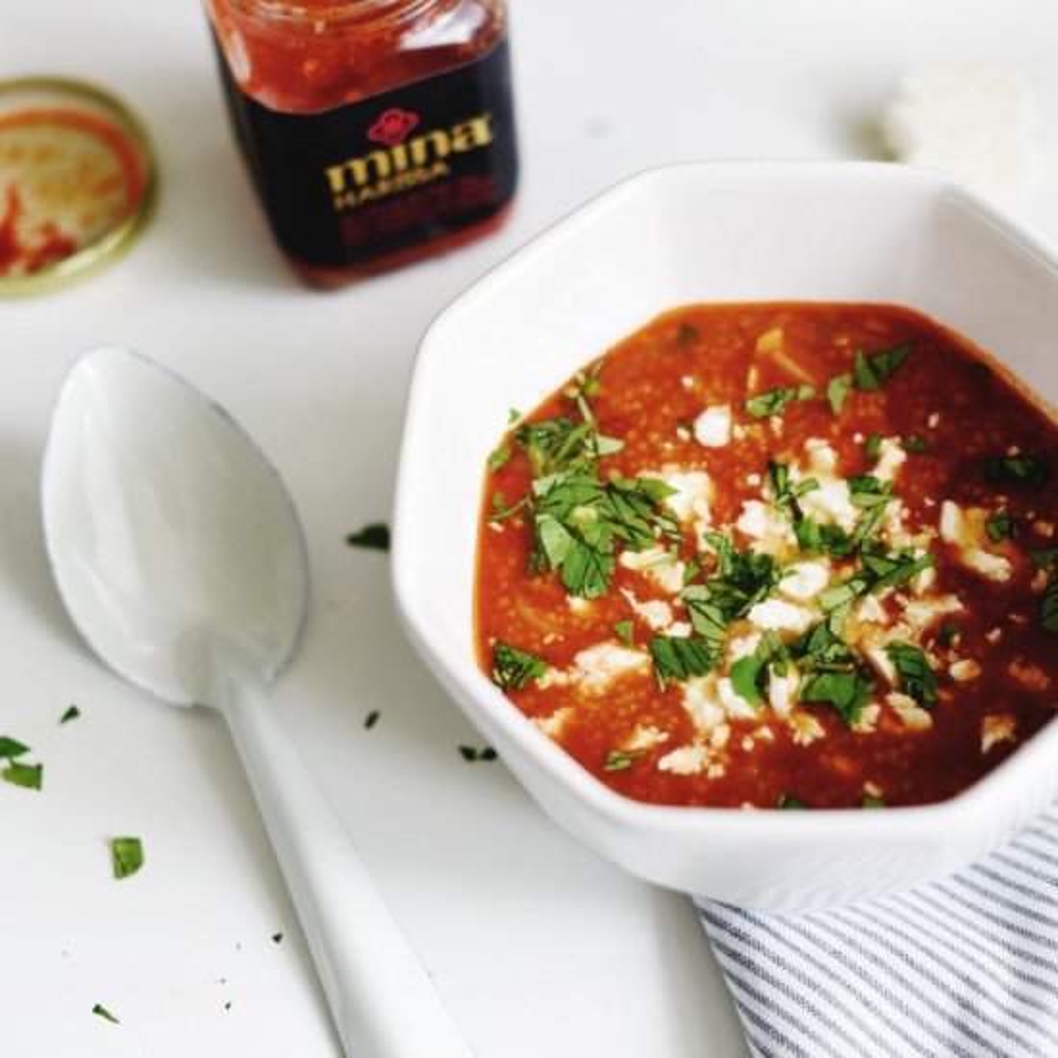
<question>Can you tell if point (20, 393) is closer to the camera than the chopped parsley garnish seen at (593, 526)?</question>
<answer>no</answer>
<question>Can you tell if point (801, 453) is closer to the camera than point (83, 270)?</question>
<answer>yes</answer>
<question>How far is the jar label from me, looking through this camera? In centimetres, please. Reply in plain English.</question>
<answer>Estimated at 58.4cm.</answer>
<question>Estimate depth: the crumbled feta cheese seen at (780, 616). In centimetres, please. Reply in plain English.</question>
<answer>51.8cm or so.</answer>
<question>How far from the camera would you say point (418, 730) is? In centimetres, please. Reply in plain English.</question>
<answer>I'd say 56.4cm.</answer>
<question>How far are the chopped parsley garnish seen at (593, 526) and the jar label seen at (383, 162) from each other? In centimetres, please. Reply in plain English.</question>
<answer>Estimated: 11.2cm.</answer>
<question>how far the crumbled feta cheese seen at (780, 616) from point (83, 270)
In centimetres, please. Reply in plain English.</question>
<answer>Close to 21.6cm.</answer>
